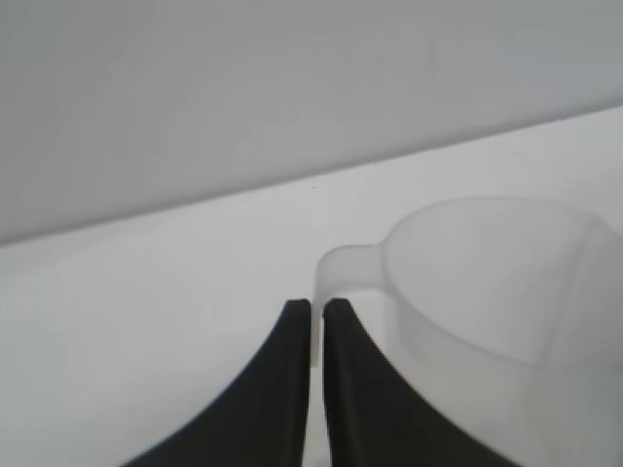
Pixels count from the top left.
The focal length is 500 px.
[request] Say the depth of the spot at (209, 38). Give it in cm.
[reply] 33.9 cm
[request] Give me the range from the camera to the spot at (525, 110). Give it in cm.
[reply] 42.0 cm
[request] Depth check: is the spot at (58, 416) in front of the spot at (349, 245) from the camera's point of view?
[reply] yes
